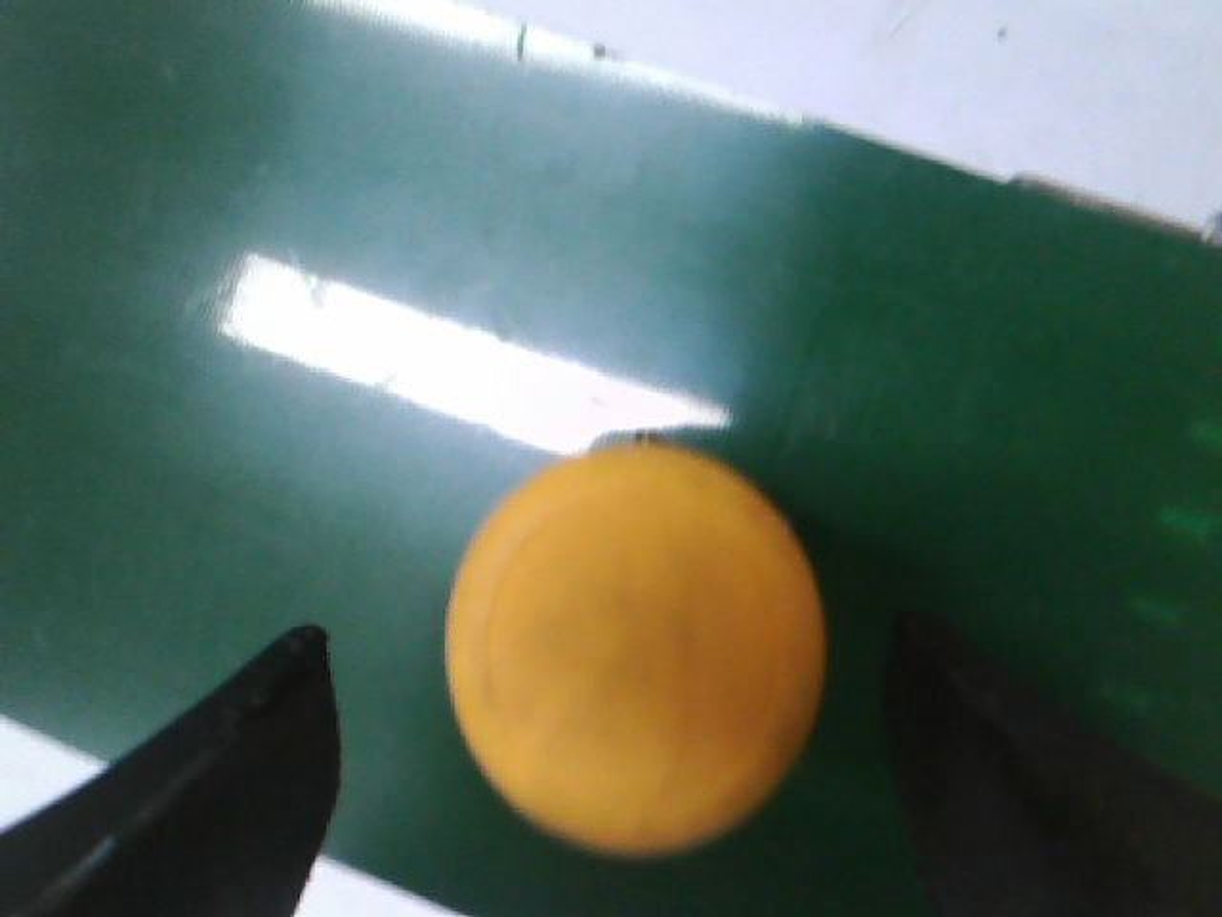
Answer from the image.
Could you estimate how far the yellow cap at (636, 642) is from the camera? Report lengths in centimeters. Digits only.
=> 11.2
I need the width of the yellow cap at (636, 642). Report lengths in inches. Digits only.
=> 1.9
